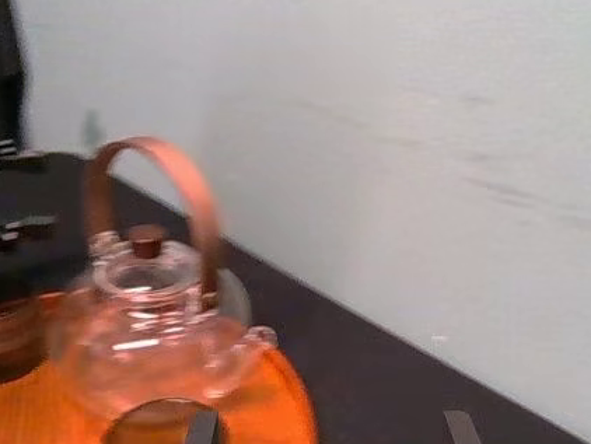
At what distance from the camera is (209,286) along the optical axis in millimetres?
353

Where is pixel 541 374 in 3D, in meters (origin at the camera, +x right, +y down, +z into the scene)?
(0.191, 0.119, 0.414)

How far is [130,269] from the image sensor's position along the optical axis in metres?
0.386

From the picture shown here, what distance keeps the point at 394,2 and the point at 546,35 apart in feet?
0.416

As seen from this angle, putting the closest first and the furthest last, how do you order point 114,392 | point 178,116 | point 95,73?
1. point 114,392
2. point 178,116
3. point 95,73

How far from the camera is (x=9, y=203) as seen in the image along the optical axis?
72.4cm

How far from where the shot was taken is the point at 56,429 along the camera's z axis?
36.9cm

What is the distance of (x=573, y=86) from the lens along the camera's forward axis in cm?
35.0

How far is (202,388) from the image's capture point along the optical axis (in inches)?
14.42

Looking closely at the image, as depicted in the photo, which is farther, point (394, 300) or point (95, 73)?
point (95, 73)

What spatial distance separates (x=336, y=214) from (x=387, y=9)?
0.621ft

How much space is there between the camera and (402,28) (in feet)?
1.432

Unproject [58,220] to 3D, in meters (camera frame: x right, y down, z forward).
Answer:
(-0.293, -0.001, 0.690)

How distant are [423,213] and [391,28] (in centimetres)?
15.0

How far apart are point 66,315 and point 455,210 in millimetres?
302

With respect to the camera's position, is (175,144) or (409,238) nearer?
(409,238)

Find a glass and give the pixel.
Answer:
[151, 439]

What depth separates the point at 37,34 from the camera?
0.948 m
